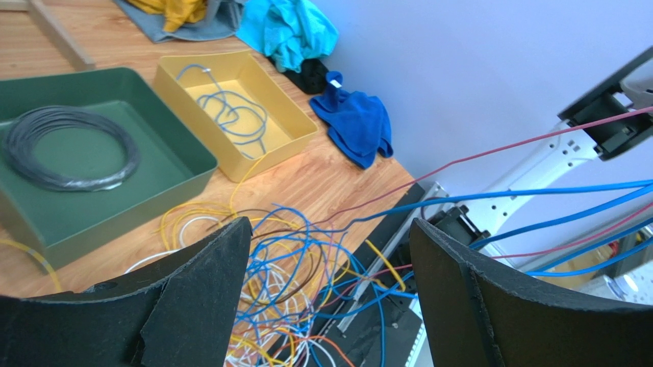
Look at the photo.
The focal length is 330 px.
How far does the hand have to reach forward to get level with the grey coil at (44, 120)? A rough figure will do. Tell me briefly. 0.21 meters along the approach axis.
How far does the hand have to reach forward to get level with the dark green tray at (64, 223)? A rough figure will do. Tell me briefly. 0.10 meters along the approach axis.
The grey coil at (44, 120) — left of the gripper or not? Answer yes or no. yes
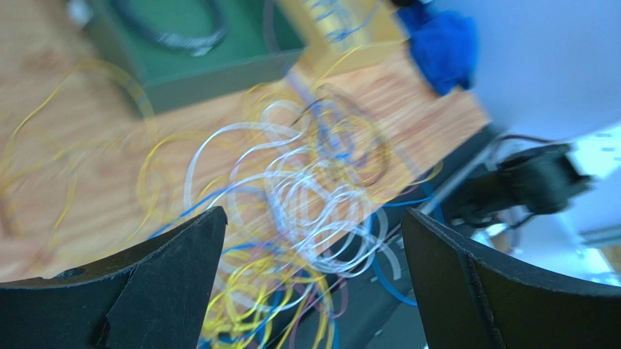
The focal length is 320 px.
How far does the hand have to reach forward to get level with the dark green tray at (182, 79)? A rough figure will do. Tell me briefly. 0.15 meters along the approach axis.
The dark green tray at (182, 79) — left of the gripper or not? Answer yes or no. yes
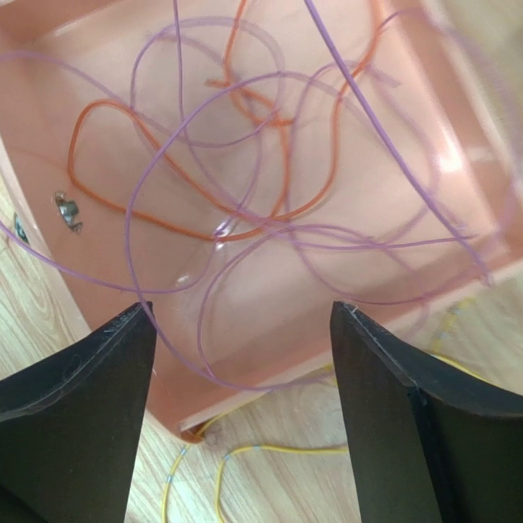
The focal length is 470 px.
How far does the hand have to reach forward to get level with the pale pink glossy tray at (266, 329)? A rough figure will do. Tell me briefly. 0.03 meters along the approach axis.
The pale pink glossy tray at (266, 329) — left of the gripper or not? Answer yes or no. no
